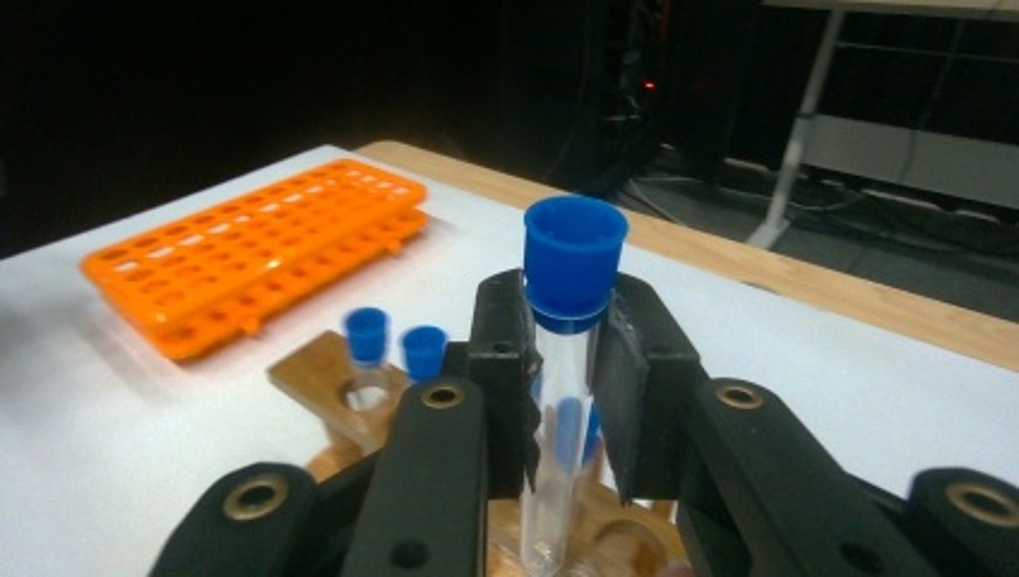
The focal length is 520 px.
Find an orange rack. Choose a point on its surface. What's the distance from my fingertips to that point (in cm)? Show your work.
Where the fingertips would meet: pixel (549, 318), depth ≈ 11.2 cm
Orange rack: pixel (195, 280), depth ≈ 35.4 cm
Forward = object depth - fingertip depth = 35.4 - 11.2 = 24.2 cm
Right of the fingertips ≈ -22.2 cm
Down from the fingertips ≈ -1.2 cm
Straight-line distance = √(forward² + right² + down²) = √(24.2² + (-22.2)² + (-1.2)²) = 32.9 cm
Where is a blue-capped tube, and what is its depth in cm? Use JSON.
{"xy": [575, 224], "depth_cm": 7.3}
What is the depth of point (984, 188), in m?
1.349
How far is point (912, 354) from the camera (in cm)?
34.9
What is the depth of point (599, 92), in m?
1.581
